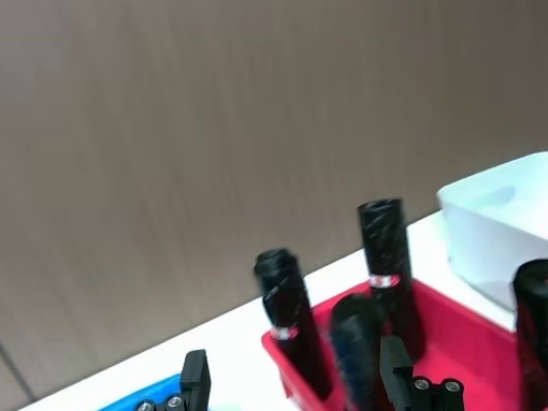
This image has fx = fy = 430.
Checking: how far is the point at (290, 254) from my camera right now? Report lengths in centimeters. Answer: 37.8 cm
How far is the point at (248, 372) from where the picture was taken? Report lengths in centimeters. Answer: 48.5 cm
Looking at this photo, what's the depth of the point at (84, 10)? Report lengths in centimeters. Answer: 45.2 cm
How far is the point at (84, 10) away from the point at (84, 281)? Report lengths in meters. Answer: 0.308 m
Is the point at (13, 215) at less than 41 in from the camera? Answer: yes
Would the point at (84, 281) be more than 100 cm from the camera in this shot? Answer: no
